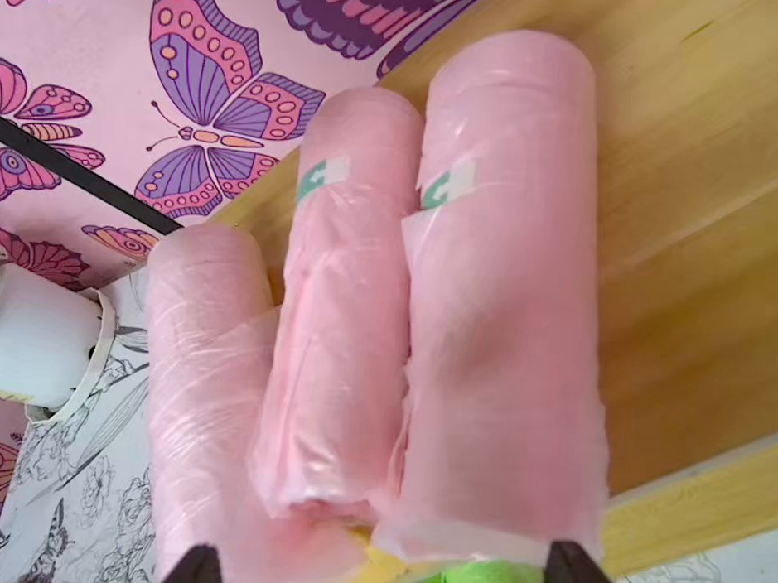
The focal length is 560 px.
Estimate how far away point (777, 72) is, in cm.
16.0
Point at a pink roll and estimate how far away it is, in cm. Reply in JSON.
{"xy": [507, 452], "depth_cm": 12.4}
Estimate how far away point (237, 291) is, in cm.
21.6
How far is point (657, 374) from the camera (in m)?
0.148
